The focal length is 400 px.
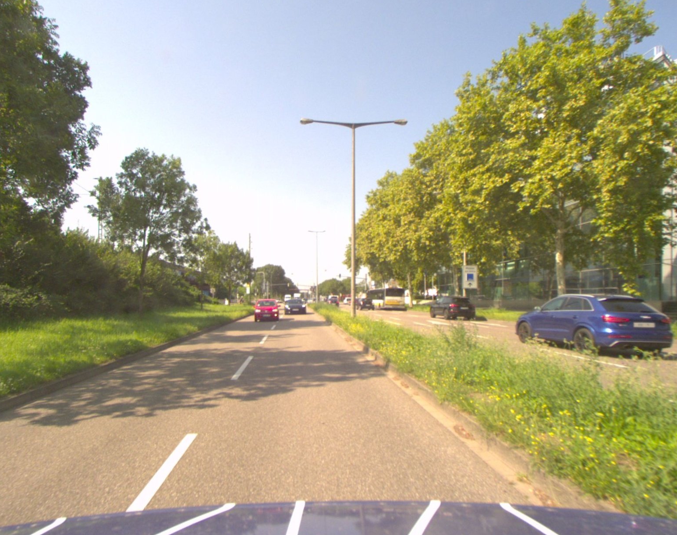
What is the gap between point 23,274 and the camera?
57.1ft

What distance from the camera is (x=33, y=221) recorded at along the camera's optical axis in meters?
18.5

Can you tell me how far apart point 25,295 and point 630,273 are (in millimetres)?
27264

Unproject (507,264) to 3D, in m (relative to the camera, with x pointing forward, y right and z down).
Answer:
(58.83, 23.15, -0.13)

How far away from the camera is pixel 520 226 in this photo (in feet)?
84.4

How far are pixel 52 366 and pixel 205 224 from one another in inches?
605

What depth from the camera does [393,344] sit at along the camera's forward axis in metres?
10.5

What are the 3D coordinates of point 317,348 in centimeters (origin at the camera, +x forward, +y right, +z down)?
(1239, -74, 257)

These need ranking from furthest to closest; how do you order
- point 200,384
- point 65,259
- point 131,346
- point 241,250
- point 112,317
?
point 241,250
point 112,317
point 65,259
point 131,346
point 200,384

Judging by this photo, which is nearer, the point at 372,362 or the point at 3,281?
the point at 372,362

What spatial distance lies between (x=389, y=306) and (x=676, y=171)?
28.7 m

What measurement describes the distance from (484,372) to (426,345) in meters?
2.41

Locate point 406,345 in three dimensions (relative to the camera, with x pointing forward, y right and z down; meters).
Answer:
(9.78, 1.58, 1.91)

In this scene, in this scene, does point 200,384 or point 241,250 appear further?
point 241,250

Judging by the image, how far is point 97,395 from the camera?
21.8 feet

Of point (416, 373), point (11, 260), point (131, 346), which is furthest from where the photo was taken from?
point (11, 260)

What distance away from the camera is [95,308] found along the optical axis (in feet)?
72.2

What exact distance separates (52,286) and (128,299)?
5820 millimetres

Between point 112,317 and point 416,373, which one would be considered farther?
point 112,317

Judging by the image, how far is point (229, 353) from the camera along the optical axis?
11378 mm

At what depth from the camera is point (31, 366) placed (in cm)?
737

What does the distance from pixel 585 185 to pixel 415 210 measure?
16876mm

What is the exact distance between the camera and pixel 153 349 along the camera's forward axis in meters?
11.5
